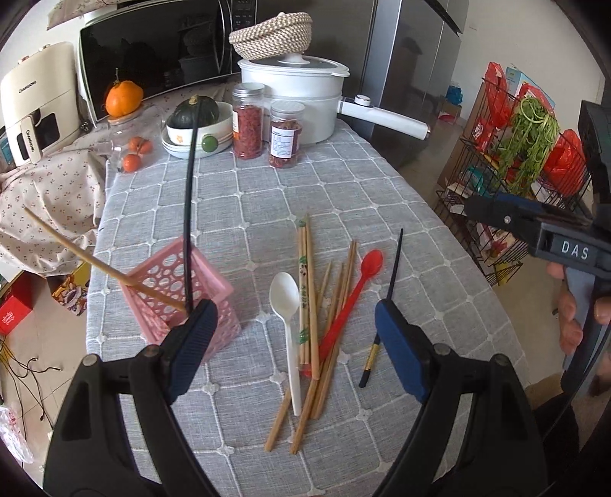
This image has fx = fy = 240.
depth from camera for the spot at [188, 307]
No need to be exact.
Approx. 0.19 m
Estimate the distance from the camera to the spot at [272, 131]. No need to be exact.
Approx. 0.38 m
Guess how far the spot at [212, 211] is from the lens. No need to be exact.
Approx. 0.35 m
How far would I have to move to get from the spot at [257, 367] to the spot at [281, 442] in a straight line? No need to be exact.
Approx. 0.09 m
Of the spot at [281, 442] and the spot at [257, 367], which is a longer way from the camera?
The spot at [257, 367]
Please verify whether the lens is less than 0.7 m from the spot at [451, 240]. Return a boolean.
True
What distance separates the spot at [292, 408] from the camera? No need to be exact.
Approx. 0.19 m
Straight-line distance, the spot at [272, 131] to the spot at [451, 240]? No need to be exact.
Approx. 0.37 m
